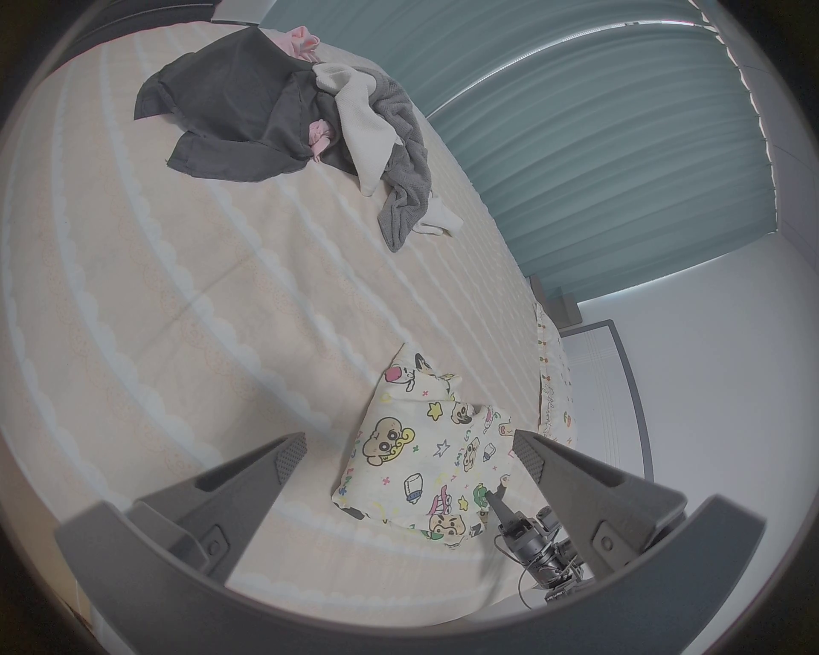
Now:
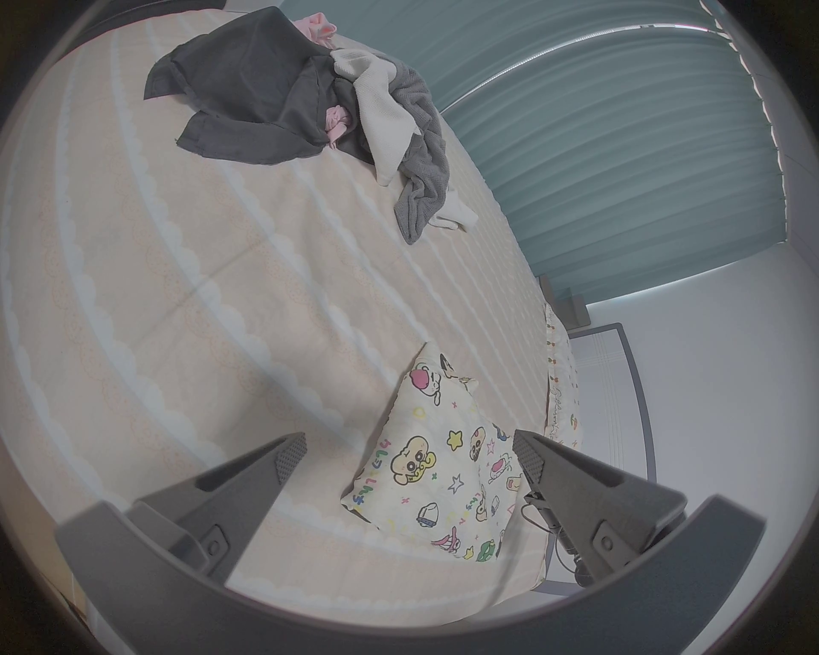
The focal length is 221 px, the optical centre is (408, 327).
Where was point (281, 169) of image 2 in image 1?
[267, 185]
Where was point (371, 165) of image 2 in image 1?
[355, 176]
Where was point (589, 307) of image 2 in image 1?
[580, 305]
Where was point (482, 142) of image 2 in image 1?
[470, 145]
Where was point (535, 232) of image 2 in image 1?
[524, 231]
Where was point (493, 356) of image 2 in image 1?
[480, 357]
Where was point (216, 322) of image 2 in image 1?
[210, 334]
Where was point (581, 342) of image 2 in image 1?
[572, 340]
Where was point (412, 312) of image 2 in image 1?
[396, 317]
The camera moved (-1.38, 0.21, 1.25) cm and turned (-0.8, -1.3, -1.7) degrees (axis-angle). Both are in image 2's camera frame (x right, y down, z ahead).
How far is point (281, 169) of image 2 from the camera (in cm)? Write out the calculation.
Match in image 1: (267, 185)
Lens distortion: too large to triangulate
Estimated depth: about 18.6 cm
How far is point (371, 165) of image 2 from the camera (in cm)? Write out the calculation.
Match in image 1: (355, 176)
Lens distortion: too large to triangulate
Estimated depth: about 30.4 cm
